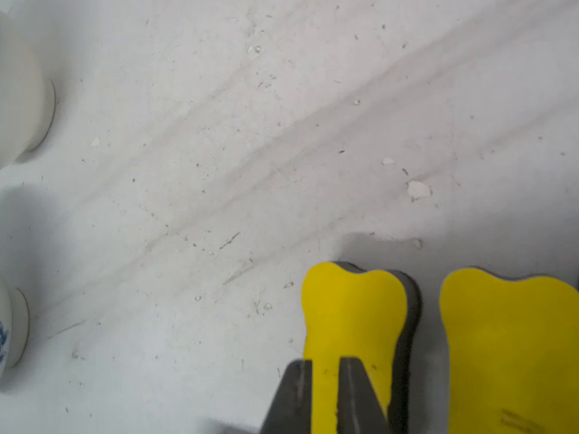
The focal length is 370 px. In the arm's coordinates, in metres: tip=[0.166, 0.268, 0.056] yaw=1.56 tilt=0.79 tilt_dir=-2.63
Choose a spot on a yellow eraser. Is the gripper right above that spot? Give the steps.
Yellow eraser: pixel (349, 313)
Spot straight below the gripper: (359, 357)
Gap right in the image ~ -0.003 m
Gap up in the image ~ 0.012 m
Image right, in the arm's axes = (cos(yaw), sin(yaw)) = (cos(1.56), sin(1.56)) = (0.011, 1.000)
Image up, in the arm's axes = (-sin(yaw), cos(yaw)) = (-1.000, 0.011)
Move = gap right * image right + gap up * image up = -0.003 * (0.011, 1.000) + 0.012 * (-1.000, 0.011) = (-0.012, -0.003) m
Goal = tip + move = (0.166, 0.268) + (-0.012, -0.003) = (0.154, 0.265) m
Distance to move = sqrt((-0.012)**2 + (-0.003)**2) = 0.012 m
Lined up (within 0.02 m)? 0.012 < 0.02, so yes
